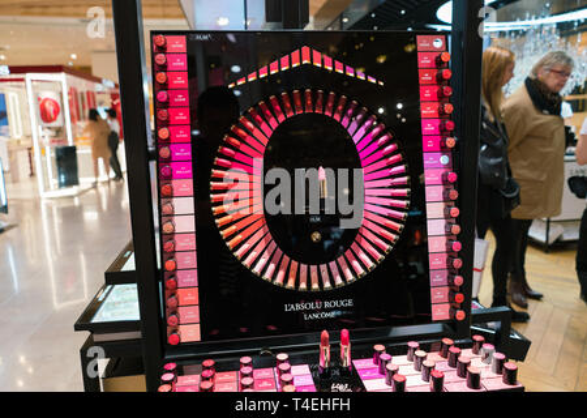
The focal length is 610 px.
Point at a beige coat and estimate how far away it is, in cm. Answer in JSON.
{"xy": [535, 156], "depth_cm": 388.9}
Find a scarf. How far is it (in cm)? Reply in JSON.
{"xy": [543, 97], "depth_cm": 376.2}
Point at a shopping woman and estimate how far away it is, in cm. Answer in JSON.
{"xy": [497, 170], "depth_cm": 336.6}
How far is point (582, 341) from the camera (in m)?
3.61
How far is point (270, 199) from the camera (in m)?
1.88
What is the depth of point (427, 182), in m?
1.94
